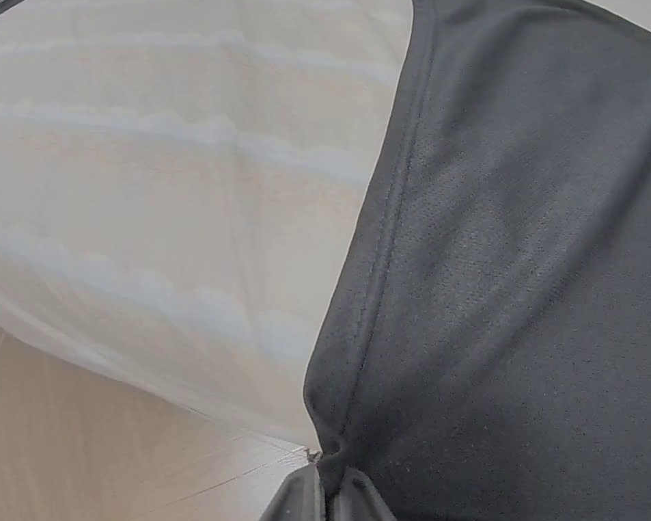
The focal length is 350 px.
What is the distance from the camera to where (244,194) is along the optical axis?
0.140 metres

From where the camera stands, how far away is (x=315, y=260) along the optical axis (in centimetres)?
12.8

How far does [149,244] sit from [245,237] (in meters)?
0.040

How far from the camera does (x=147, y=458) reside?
43.9 centimetres

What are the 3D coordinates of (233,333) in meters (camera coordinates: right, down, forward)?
(-0.033, 0.026, 0.124)

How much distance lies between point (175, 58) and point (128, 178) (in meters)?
0.095

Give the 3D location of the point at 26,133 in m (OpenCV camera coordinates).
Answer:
(-0.172, -0.077, 0.164)

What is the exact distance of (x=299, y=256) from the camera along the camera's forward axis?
129 millimetres

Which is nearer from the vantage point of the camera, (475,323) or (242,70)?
(475,323)

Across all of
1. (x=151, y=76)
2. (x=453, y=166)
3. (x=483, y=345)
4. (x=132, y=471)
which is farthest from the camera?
(x=132, y=471)

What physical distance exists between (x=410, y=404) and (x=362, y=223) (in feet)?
0.215

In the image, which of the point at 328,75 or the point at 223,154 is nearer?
the point at 223,154

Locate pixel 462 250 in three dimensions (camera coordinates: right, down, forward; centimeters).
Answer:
(4.9, -0.4, 12.4)

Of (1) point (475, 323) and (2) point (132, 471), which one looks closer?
(1) point (475, 323)

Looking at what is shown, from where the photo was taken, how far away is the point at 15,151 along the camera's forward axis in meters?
0.159

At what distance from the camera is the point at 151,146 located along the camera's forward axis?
0.153 m

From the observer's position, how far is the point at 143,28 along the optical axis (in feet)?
0.707

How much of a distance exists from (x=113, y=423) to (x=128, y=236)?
0.482 m

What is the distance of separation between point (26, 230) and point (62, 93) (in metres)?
0.096

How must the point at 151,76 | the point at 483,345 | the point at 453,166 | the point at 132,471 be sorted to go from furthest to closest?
the point at 132,471 > the point at 151,76 > the point at 453,166 > the point at 483,345

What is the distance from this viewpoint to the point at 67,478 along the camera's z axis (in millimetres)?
414

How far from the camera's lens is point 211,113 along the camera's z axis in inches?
6.42

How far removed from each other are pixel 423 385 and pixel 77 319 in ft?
0.548
